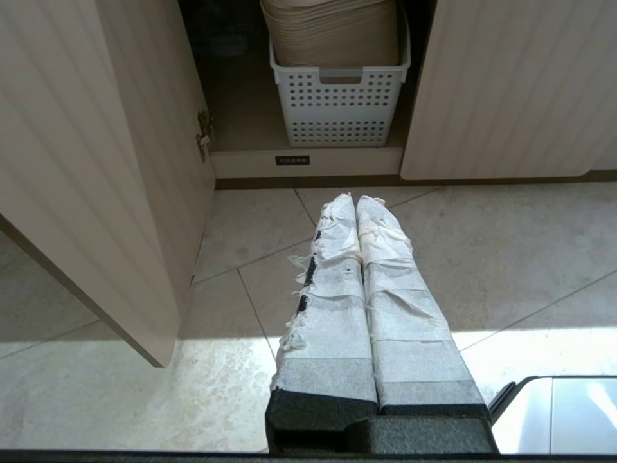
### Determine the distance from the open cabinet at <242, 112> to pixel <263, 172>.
~7.5 in.

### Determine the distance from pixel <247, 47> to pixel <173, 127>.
~23.1 in.

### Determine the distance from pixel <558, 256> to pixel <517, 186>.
~7.5 in.

